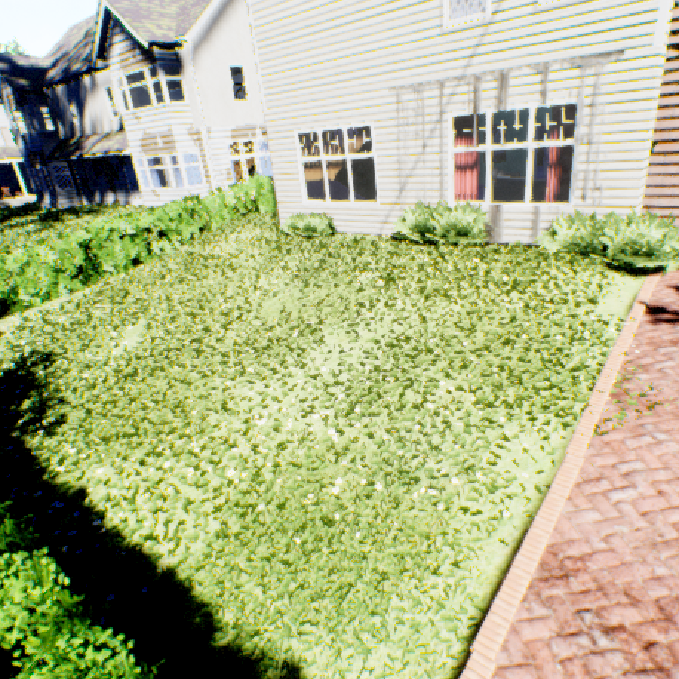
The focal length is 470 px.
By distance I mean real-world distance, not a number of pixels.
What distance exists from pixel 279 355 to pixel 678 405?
5970 mm

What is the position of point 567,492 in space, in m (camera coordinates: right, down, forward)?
(2.37, 1.60, 4.79)

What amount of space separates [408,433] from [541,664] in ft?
9.67

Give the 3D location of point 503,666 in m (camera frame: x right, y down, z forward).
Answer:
(1.28, 2.55, 3.57)

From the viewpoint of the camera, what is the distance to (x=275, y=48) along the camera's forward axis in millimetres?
13399

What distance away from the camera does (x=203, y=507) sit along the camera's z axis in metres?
5.62

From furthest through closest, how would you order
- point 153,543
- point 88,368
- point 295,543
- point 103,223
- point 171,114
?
point 171,114
point 103,223
point 88,368
point 153,543
point 295,543

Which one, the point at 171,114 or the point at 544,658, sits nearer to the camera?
the point at 544,658

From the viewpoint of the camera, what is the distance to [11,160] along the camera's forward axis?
42.0 m

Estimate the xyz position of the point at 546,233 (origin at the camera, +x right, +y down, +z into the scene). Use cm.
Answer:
(436, -221, 991)

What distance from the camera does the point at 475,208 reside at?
11196 millimetres

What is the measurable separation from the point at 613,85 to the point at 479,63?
2.73 metres

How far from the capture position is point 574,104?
9.45 meters

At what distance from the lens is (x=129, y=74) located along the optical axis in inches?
878

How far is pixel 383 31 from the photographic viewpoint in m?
11.2

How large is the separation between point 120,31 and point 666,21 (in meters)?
21.8

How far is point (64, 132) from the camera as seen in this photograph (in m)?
31.0

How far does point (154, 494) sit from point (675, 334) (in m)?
7.75

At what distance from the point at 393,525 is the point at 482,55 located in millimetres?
9614

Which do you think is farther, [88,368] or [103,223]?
[103,223]

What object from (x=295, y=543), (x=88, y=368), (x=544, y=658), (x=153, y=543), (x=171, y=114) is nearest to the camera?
(x=544, y=658)

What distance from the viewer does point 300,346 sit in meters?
8.66

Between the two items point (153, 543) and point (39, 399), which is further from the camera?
point (39, 399)
